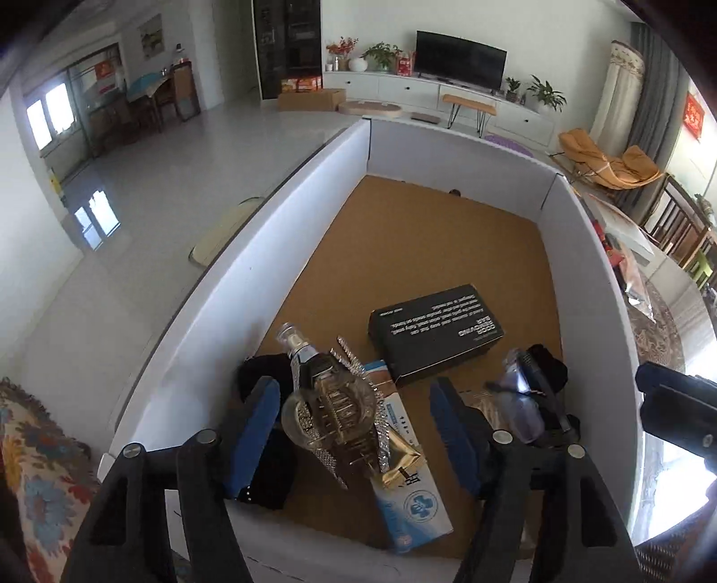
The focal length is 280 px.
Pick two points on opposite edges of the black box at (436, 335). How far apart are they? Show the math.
Real span: about 6.3 cm
Edges: (421, 296), (449, 367)
Span in the image = sqrt((449 - 421)^2 + (367 - 296)^2) = 76 px
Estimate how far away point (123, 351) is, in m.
0.895
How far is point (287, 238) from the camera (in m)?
0.236
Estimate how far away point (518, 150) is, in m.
1.829
